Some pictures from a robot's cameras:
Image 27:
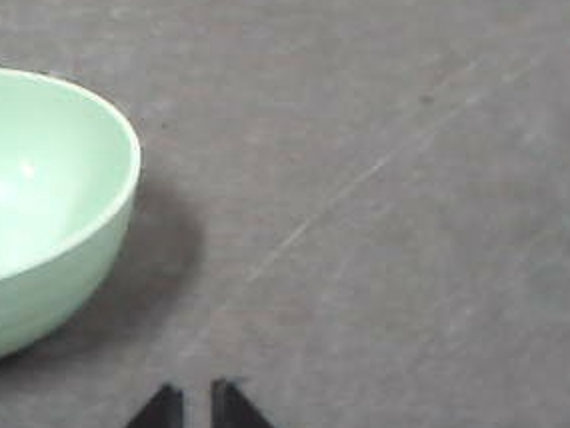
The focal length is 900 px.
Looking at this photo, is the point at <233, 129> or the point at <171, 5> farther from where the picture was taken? The point at <171, 5>
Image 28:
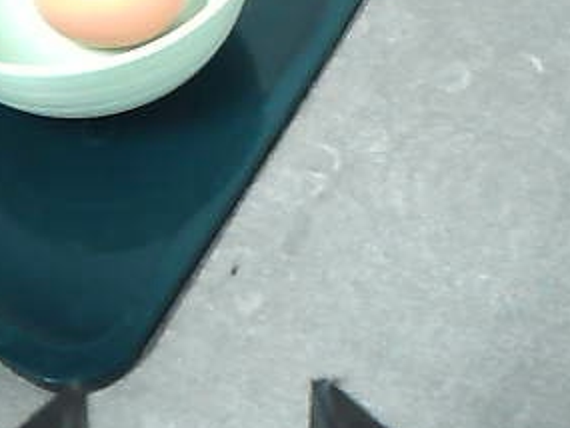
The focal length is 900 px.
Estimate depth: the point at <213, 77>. 13.9 inches
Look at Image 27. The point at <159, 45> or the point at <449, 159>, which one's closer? The point at <449, 159>
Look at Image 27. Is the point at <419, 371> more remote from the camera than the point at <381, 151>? No
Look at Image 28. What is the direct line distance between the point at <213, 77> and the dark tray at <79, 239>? 3.4 inches
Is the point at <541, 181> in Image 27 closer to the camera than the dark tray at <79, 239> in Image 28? No
